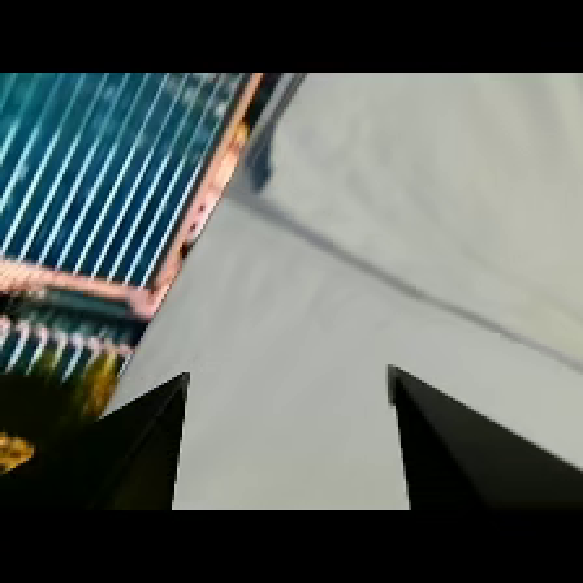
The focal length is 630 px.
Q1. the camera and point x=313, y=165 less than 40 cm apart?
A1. yes

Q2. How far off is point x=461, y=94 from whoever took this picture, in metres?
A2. 0.281 m

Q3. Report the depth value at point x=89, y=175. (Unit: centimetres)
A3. 22.1 cm

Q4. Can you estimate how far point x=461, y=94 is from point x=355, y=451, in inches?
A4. 7.1 in

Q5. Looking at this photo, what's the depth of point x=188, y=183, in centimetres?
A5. 23.6 cm

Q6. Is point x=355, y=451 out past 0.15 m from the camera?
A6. yes

